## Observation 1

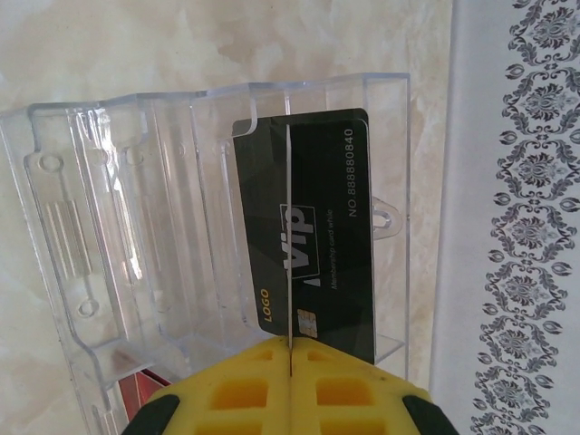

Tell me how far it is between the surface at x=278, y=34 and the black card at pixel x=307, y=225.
around 13.5 centimeters
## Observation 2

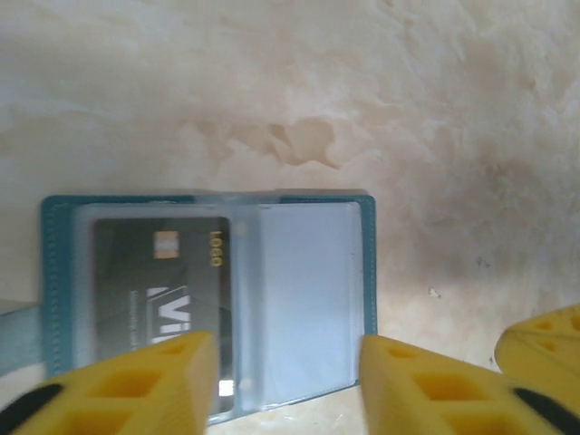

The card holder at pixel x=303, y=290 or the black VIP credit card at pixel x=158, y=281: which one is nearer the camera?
the black VIP credit card
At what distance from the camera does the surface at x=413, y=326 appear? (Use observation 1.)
around 35.5 centimeters
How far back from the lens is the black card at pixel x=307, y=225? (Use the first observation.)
around 10.8 centimeters
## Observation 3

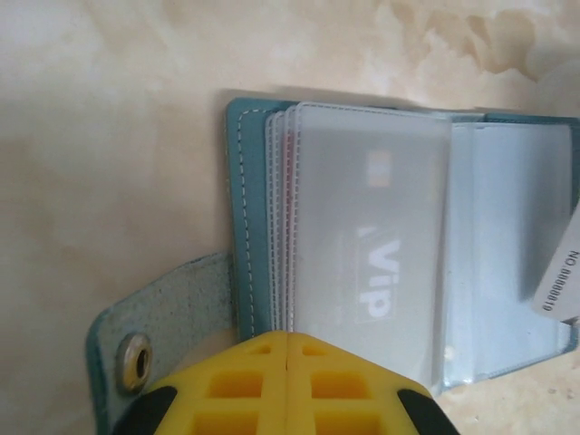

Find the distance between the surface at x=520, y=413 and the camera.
around 15.6 centimeters
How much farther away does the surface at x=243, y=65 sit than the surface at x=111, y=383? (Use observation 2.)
around 10.1 centimeters
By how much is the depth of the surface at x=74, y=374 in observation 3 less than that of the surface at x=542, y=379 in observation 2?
3.4 centimeters
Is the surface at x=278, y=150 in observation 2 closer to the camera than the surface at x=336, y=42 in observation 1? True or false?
true
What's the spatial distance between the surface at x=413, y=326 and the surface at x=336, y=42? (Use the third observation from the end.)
around 27.1 centimeters
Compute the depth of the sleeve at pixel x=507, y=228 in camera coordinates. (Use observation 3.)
around 13.4 centimeters
